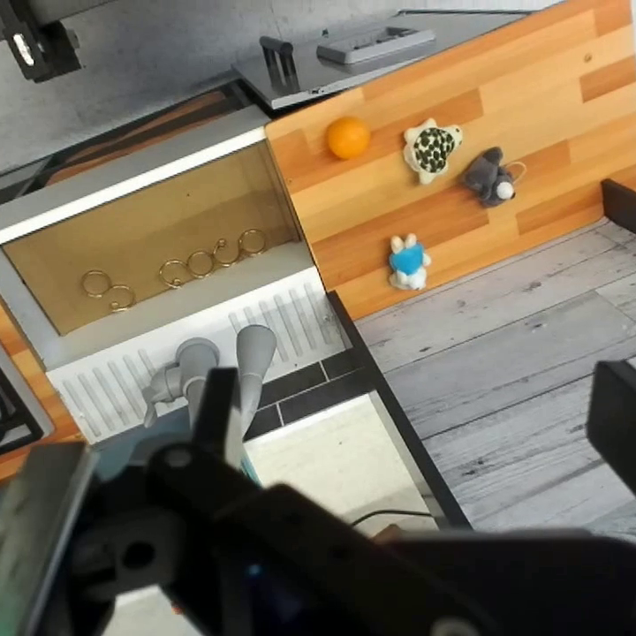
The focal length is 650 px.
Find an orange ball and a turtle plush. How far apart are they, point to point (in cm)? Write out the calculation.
Orange ball: at (345, 135), depth ≈ 67.8 cm
Turtle plush: at (432, 140), depth ≈ 71.4 cm
Difference in the image plane ≈ 9.7 cm
Depth difference = 71.4 - 67.8 = 3.6 cm
Distance = √(difference in the image plane² + depth difference²) = √(9.7² + 3.6²) = 10.3 cm
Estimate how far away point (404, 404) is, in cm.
69.0
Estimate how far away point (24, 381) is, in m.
0.768
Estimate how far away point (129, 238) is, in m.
0.749
